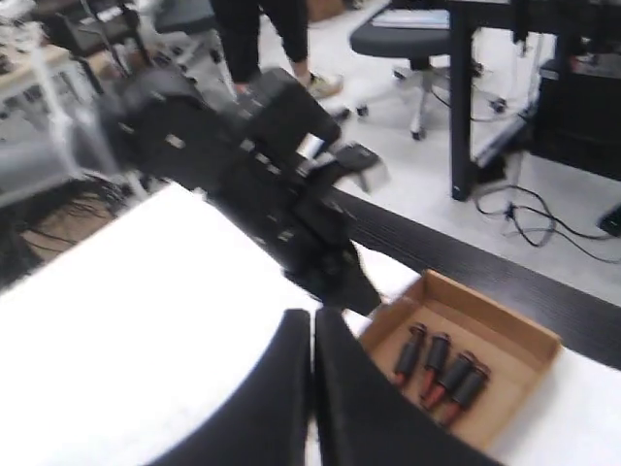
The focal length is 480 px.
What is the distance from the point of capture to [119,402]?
0.557 meters

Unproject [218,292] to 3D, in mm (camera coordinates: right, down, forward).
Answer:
(-126, 112, 652)

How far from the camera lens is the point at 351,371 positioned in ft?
0.282

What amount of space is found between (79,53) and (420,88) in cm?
152.2

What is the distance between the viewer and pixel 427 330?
0.519 m

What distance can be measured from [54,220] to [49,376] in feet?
5.001

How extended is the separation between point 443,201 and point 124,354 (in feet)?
4.409

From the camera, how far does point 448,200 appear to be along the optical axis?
1722 mm

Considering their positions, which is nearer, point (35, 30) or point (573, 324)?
point (573, 324)

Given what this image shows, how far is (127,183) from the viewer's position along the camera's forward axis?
6.995 feet

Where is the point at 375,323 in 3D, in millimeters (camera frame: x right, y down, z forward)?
(70, 122, 515)

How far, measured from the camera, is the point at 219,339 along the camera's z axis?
591 millimetres

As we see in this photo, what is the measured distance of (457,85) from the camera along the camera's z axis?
4.651 ft

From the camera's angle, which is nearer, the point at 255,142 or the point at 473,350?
the point at 255,142

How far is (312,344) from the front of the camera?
0.327ft

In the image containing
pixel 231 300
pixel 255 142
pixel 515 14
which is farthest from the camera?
pixel 515 14

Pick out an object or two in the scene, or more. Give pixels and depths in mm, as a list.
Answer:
- box (495, 308): 497 mm

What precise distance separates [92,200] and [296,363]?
2147 mm
